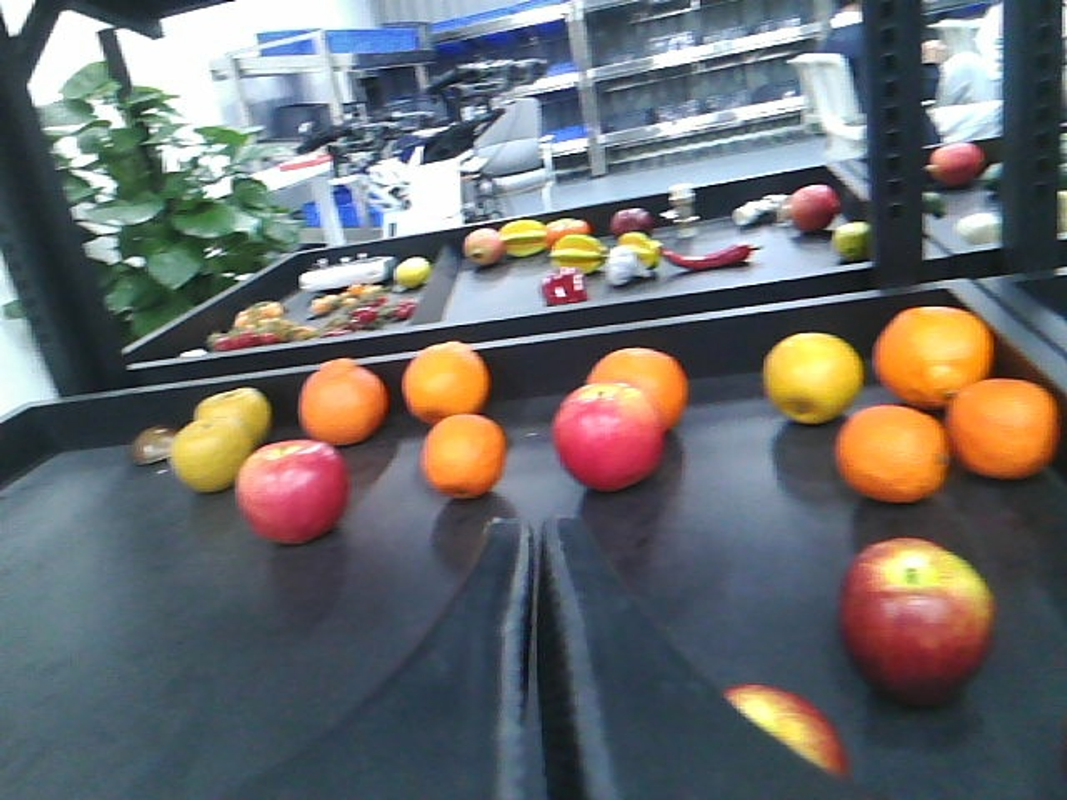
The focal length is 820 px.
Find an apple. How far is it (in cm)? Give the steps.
Pixel: (917, 604)
Opposite edges: (878, 688), (948, 550)
Size in pixels = √((948 - 878)² + (688 - 550)²) = 155 px
Actual size ≈ 8.1 cm
Depth = focal length × actual size / size in pixels = 820 × 8.1 / 155 = 42.9 cm
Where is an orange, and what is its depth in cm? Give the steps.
Pixel: (1002, 420)
Opposite edges: (1002, 379), (1002, 477)
Size in pixels = 477 - 379 = 98 px
Actual size ≈ 7.4 cm
Depth = focal length × actual size / size in pixels = 820 × 7.4 / 98 = 61.9 cm
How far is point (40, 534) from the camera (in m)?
0.866
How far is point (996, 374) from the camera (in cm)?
72.7
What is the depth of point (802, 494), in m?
0.666
